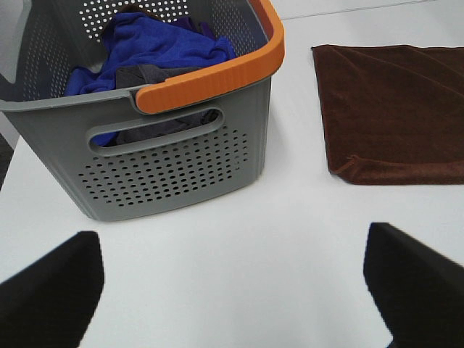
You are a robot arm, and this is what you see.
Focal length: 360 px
Sideways distance, fingertips to the perforated grey basket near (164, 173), in millimetres? Leave out the unit. Positive means left.
64

What is the depth gap between the gripper fingertips and the perforated grey basket, along the approach direction only, in millimetres? Leave out the unit.
238

